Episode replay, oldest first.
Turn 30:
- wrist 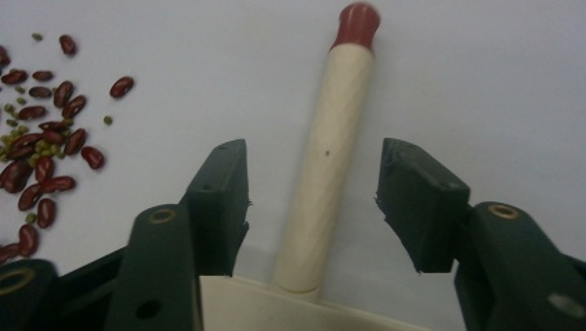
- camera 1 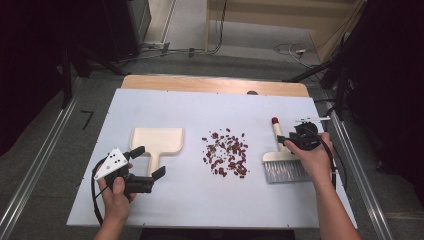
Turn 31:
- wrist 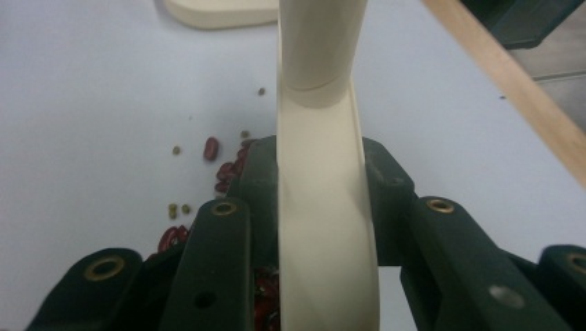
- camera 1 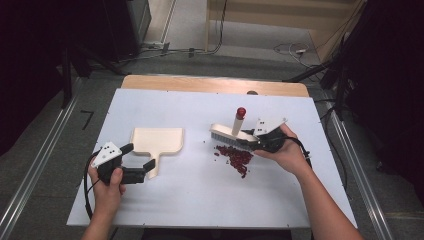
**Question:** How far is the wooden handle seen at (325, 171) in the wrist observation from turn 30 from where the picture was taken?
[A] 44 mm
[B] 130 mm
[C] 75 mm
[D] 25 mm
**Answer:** [B]

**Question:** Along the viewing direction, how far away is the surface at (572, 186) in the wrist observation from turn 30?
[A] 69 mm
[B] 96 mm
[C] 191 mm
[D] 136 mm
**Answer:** [D]

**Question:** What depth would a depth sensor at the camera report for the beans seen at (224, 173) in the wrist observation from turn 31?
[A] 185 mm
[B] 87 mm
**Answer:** [A]

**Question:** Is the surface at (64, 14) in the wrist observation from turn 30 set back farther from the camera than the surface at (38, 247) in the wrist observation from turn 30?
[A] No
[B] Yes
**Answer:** [B]

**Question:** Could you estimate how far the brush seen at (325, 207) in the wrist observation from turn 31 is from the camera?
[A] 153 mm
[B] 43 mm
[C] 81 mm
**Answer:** [C]

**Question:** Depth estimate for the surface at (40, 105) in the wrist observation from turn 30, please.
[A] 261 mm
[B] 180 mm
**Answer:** [B]

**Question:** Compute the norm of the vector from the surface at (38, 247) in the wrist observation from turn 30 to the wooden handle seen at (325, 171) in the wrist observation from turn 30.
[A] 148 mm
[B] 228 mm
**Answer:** [A]

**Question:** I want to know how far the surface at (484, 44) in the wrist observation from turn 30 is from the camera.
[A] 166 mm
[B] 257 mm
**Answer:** [A]

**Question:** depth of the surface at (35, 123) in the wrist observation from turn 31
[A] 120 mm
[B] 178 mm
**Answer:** [B]

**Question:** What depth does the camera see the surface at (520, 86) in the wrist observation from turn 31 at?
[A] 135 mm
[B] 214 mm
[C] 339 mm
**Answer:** [C]

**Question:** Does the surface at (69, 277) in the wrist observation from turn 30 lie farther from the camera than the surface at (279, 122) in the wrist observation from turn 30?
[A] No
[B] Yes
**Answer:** [A]

